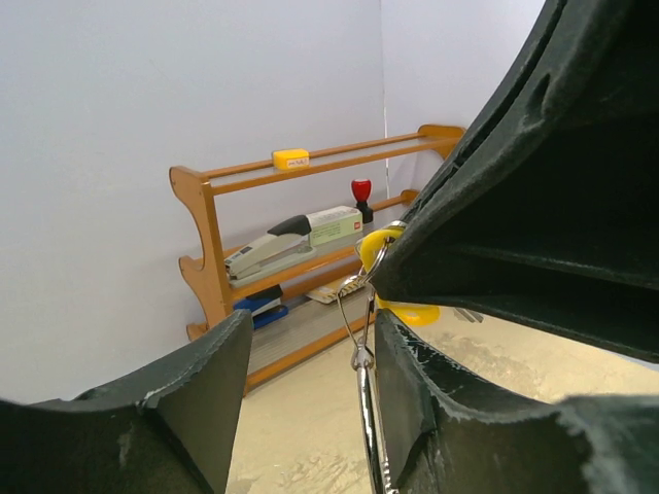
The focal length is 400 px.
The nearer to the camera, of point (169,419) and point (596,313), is point (169,419).
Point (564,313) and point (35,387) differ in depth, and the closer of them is point (564,313).
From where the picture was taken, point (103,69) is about 20.1 in away.
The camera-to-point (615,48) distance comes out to 2.1 in.
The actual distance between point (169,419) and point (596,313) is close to 3.8 in.
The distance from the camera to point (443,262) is 4.3 in.
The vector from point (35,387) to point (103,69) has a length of 17.4 in.
